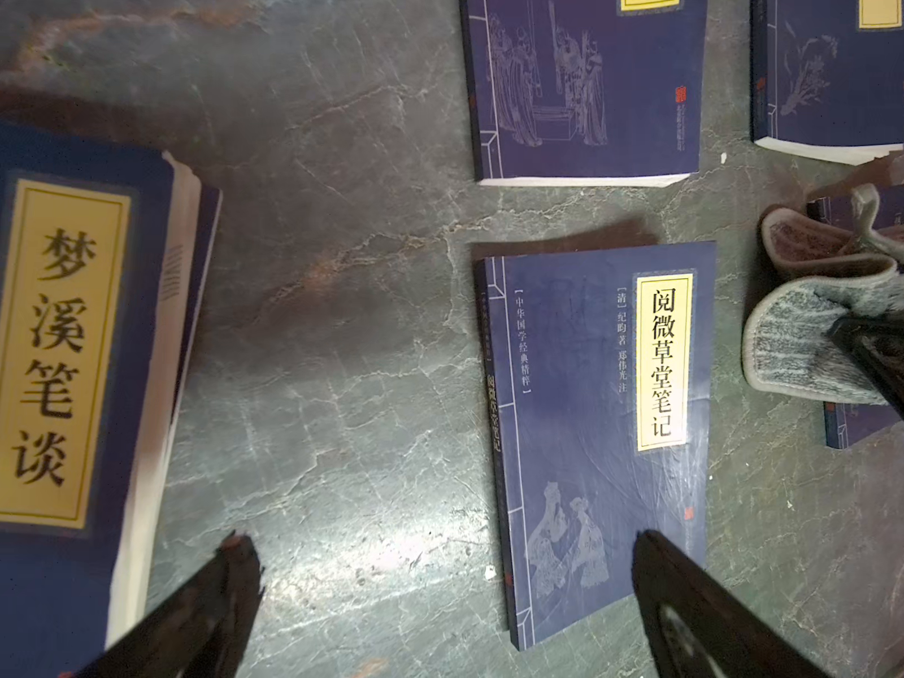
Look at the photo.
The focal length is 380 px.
[request] Turned upside down by a half turn, would the image show the book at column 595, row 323 in its left half?
Options: yes | no
[reply] yes
[request] As the wrist camera sees it, which direction, right or left, brings the gripper toward contact with the book?
Options: right | left
[reply] right
